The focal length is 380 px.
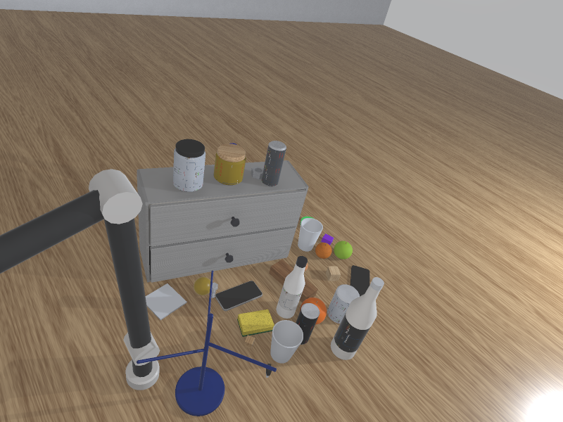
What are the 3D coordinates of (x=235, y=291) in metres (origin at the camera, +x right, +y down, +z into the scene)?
(-0.147, 0.257, 1.212)

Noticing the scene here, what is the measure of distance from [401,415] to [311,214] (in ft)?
2.721

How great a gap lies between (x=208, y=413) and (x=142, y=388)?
0.562ft

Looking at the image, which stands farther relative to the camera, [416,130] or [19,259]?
[416,130]

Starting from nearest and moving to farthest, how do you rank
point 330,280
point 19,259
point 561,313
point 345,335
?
point 19,259 < point 345,335 < point 330,280 < point 561,313

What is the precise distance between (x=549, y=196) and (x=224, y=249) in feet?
6.678

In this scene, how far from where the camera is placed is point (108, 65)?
2.422 metres

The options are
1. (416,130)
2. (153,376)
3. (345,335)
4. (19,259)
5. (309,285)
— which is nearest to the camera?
(19,259)

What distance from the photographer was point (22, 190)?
1.388 meters

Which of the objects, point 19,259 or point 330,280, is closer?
point 19,259

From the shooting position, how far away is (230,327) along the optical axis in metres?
1.116

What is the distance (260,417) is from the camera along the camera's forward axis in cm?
93.5

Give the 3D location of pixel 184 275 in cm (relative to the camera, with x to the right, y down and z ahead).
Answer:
(-30.9, 20.5, 121.4)

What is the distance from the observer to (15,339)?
964 mm

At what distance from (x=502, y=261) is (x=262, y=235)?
1.092m

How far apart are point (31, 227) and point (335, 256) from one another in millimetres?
1087

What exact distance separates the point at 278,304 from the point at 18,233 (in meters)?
0.790

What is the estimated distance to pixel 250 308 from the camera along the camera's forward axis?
3.880 ft

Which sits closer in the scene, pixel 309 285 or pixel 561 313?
pixel 309 285

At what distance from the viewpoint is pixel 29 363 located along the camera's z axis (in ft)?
3.034

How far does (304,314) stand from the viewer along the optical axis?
1042 millimetres

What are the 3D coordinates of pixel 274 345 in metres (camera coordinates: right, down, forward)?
(-0.020, 0.361, 1.020)

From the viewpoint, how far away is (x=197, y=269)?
1.219 m
